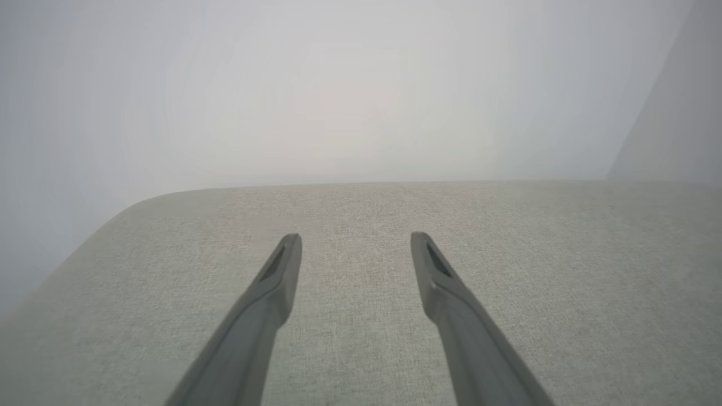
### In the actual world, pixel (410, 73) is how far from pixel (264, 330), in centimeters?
51.3 cm.

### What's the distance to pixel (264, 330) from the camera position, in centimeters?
7.3 cm.

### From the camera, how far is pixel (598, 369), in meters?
0.167 m.

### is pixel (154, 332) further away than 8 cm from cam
Yes.

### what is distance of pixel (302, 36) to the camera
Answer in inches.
17.7 in.

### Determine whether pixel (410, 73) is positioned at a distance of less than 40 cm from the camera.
No.

